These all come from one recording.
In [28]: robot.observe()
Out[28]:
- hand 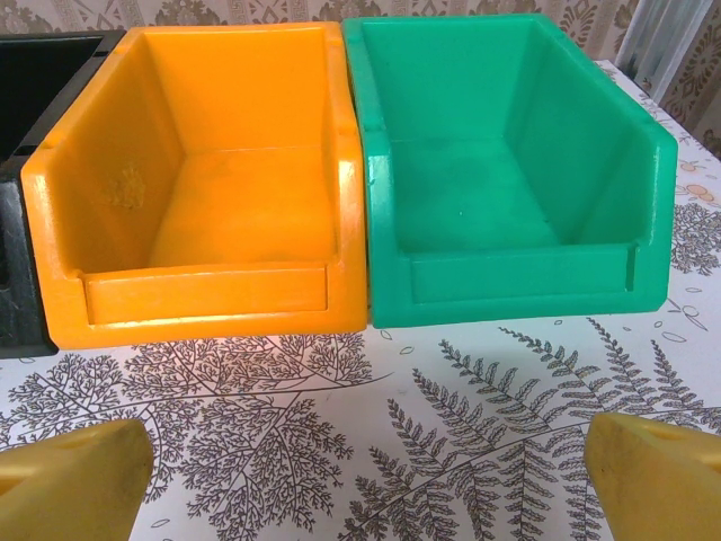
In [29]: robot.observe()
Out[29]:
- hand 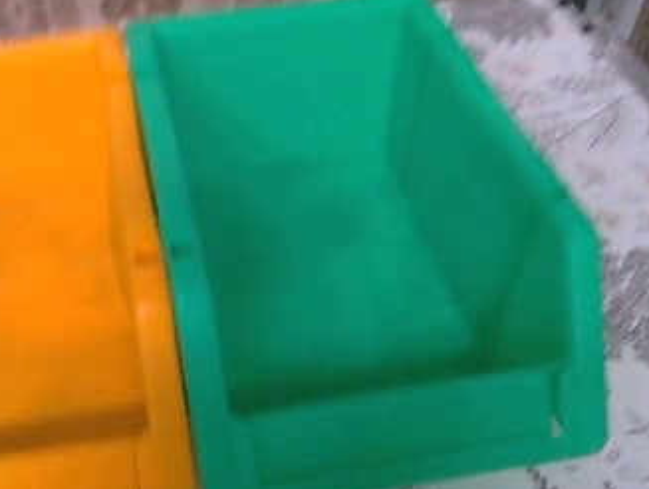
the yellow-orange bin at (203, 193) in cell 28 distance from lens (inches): 10.6
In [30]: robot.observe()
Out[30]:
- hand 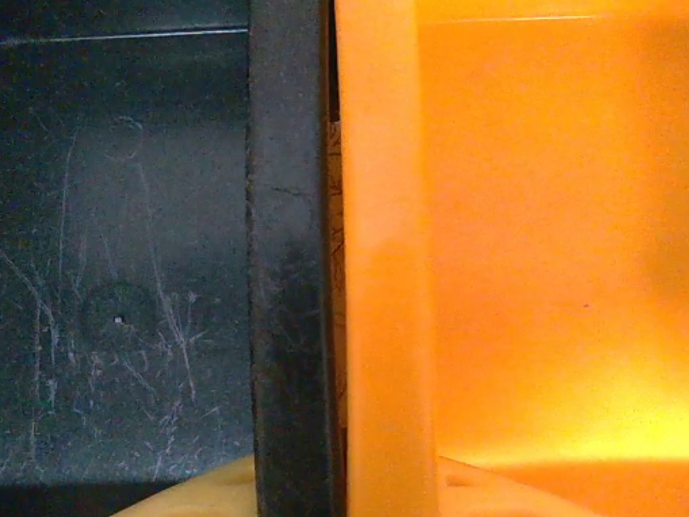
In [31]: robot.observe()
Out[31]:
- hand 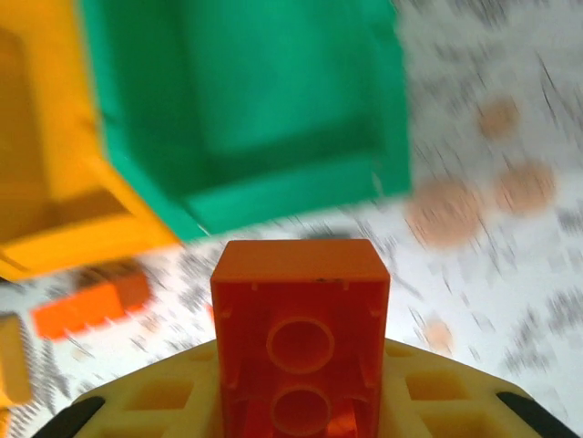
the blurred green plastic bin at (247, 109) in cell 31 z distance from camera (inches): 8.3
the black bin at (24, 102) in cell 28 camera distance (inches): 10.4
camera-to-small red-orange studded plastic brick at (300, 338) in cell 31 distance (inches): 2.6
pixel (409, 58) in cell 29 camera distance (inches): 12.4
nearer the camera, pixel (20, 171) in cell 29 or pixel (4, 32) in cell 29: pixel (20, 171) in cell 29
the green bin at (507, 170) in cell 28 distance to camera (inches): 11.1
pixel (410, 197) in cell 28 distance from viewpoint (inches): 10.4
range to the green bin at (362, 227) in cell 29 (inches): 13.0
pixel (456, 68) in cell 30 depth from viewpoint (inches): 5.6
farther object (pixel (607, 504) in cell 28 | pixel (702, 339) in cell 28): pixel (702, 339) in cell 28
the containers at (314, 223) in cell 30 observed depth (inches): 2.4
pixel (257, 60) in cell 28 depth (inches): 10.1
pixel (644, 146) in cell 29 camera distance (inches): 15.0
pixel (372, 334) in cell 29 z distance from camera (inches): 11.6
